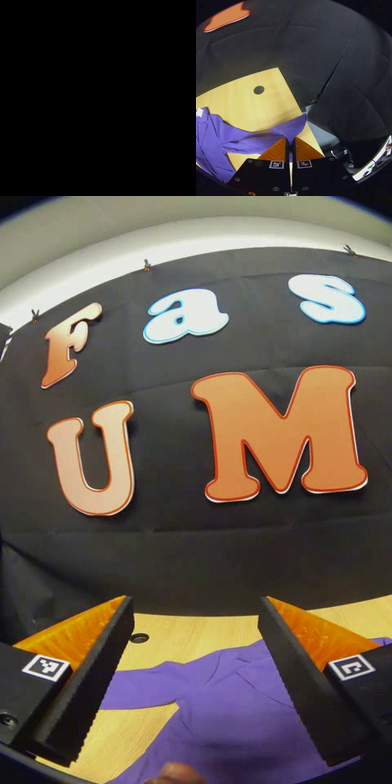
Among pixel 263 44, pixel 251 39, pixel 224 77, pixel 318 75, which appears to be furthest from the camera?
pixel 318 75

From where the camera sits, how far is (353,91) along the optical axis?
0.541 metres

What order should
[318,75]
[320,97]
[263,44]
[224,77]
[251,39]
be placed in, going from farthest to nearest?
[320,97]
[318,75]
[224,77]
[263,44]
[251,39]

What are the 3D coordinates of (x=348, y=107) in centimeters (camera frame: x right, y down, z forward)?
(45.9, 8.8, 63.6)

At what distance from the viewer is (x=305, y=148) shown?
100 millimetres

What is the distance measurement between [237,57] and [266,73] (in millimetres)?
208

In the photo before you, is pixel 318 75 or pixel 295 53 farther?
pixel 318 75

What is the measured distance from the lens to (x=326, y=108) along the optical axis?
0.850 metres

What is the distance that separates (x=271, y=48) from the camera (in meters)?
0.320

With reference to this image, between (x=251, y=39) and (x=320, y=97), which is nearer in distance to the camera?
(x=251, y=39)

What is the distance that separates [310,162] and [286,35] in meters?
0.421

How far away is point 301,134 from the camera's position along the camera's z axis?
30.6cm

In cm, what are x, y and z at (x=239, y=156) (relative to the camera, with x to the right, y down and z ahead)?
(-20.3, 25.6, 21.4)

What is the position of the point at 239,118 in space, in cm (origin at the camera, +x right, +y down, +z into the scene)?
(-22.6, 9.9, 30.8)

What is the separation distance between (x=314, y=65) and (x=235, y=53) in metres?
0.446

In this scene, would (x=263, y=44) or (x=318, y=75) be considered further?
(x=318, y=75)

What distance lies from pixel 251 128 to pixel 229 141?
0.127 m

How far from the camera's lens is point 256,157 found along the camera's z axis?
0.749 ft

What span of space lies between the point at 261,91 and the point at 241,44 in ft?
0.874

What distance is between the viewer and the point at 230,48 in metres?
0.219

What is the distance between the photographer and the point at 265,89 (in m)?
0.406

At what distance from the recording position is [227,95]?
363 mm

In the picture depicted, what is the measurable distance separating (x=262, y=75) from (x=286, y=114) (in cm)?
28.7
